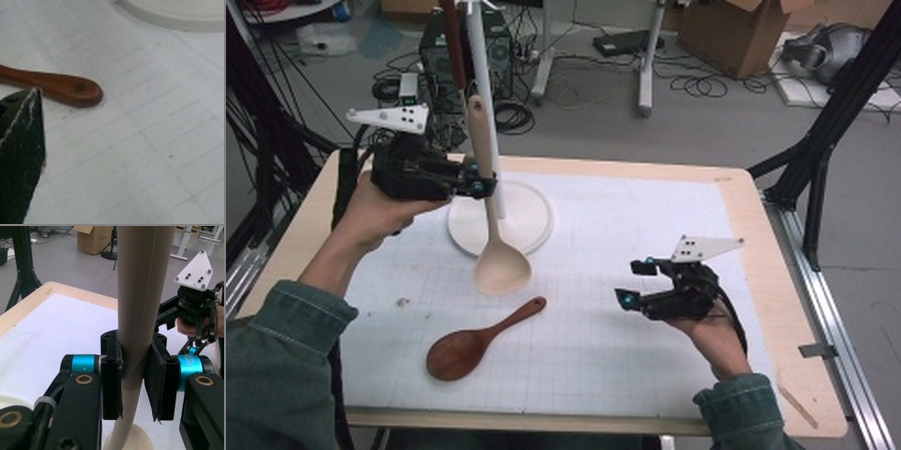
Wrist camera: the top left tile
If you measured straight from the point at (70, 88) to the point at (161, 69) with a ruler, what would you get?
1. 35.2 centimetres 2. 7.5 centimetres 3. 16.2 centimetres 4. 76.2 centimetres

2.

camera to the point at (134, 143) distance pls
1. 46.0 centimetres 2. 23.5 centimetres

2.

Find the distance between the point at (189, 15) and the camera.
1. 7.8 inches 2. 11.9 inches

2.

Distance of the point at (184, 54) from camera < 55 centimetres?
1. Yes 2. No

1.

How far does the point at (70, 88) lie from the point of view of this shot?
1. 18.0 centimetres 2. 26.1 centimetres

2.

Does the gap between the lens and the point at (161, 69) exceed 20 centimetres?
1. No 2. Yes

2.

